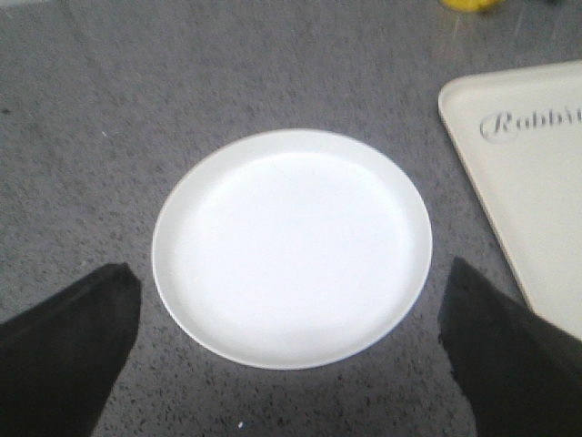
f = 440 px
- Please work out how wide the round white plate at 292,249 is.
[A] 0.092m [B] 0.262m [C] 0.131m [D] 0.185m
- [D] 0.185m
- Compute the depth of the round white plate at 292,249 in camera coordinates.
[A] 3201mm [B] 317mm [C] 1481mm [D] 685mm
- [B] 317mm
